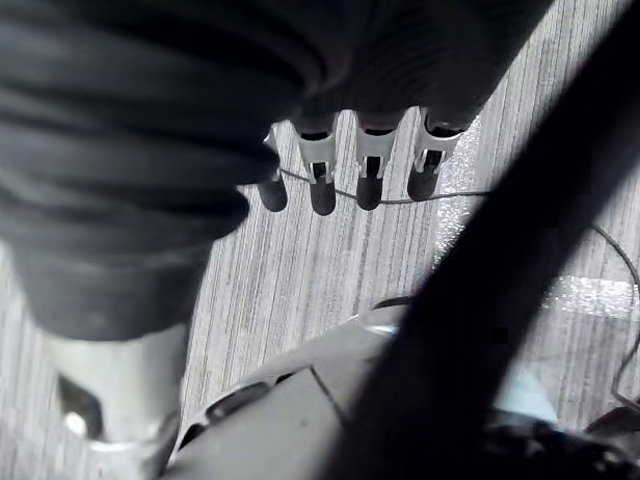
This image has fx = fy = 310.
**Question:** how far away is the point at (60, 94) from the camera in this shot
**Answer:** Depth: 4.3 centimeters.

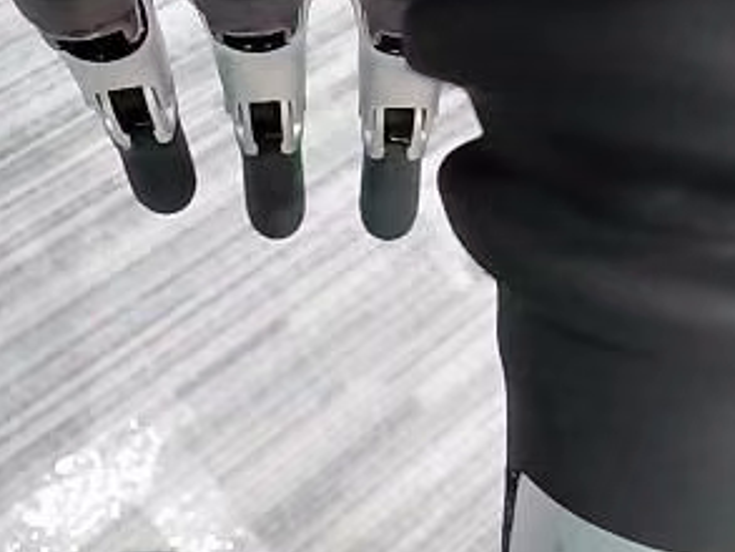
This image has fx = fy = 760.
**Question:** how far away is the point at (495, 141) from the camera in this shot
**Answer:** Depth: 7.1 centimeters.

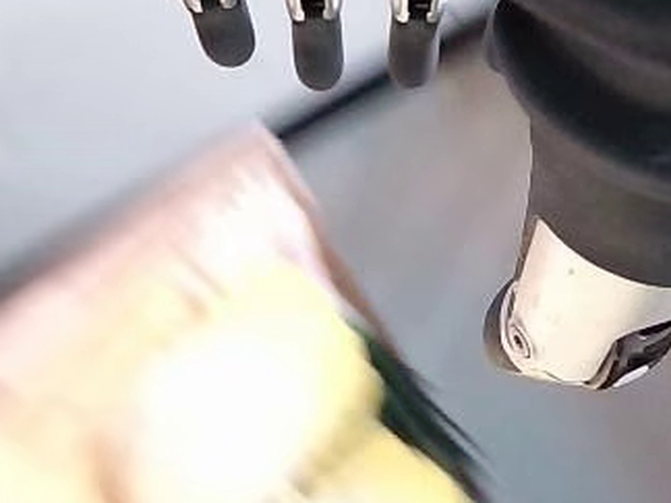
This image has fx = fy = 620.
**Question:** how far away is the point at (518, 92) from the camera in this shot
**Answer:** Depth: 8.3 centimeters.

